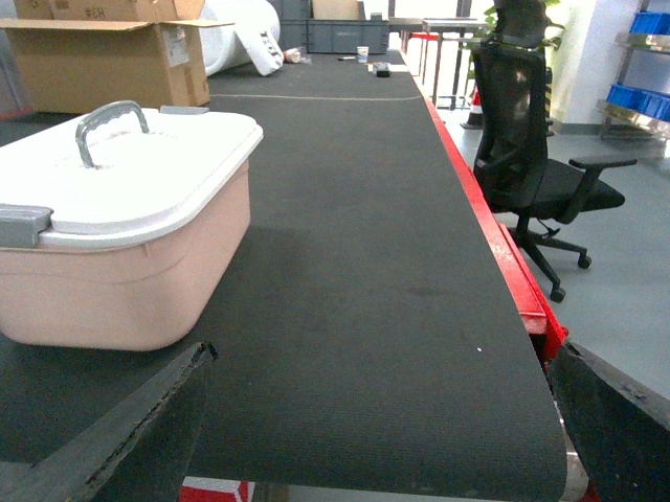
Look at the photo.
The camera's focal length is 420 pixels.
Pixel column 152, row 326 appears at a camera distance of 36.9 centimetres.
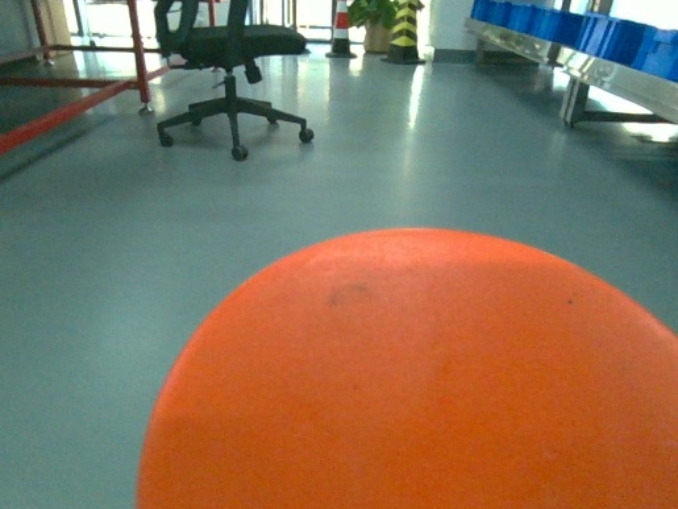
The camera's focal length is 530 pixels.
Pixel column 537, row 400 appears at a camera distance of 7.6 centimetres.
